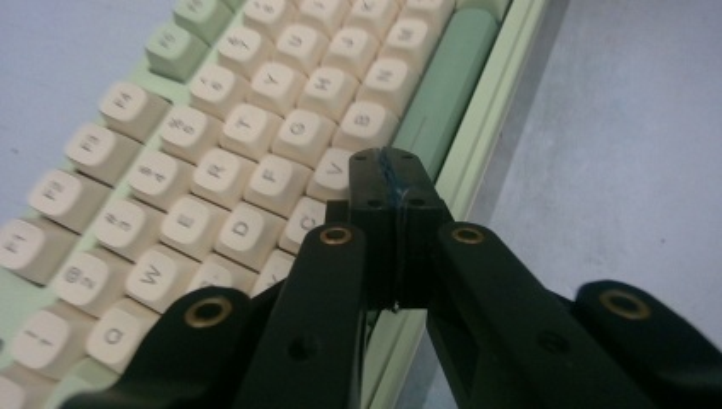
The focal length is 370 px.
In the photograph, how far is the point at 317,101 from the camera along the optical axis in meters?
0.125

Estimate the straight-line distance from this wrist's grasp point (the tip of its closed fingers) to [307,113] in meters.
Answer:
0.038

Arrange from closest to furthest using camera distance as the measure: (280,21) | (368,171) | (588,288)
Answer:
(588,288) → (368,171) → (280,21)

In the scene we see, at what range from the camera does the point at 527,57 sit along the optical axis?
0.461 feet

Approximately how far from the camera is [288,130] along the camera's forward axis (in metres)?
0.122

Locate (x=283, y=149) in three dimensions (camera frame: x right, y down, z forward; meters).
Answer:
(-0.025, -0.018, 0.121)

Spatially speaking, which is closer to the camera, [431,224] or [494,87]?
[431,224]

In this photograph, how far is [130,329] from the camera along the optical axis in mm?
106

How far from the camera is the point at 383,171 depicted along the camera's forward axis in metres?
0.095

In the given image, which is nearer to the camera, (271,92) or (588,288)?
(588,288)

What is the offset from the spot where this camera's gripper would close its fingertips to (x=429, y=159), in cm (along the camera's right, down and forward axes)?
(1.6, -0.9, 0.6)

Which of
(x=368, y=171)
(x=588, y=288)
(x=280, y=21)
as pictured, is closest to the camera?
(x=588, y=288)

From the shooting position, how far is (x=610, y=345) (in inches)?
2.21

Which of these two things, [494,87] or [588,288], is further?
[494,87]

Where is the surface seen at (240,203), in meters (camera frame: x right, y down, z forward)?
(-0.038, 0.000, 0.118)

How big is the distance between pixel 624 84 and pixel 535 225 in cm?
6.8

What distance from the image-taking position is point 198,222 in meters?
0.115

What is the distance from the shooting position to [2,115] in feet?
0.656

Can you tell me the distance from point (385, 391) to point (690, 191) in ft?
0.385

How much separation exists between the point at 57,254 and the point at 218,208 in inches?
2.16

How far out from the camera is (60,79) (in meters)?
0.203

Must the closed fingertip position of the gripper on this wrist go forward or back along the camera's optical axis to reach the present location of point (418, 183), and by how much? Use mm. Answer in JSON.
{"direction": "back", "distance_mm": 19}

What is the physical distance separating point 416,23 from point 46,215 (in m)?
0.141

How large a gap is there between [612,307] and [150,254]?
11.8 cm

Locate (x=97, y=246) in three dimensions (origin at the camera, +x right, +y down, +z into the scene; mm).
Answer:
(-87, 14, 122)

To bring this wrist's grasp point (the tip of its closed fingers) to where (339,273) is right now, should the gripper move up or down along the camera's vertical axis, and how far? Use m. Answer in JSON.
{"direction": "down", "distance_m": 0.017}

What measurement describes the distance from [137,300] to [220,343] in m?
0.076
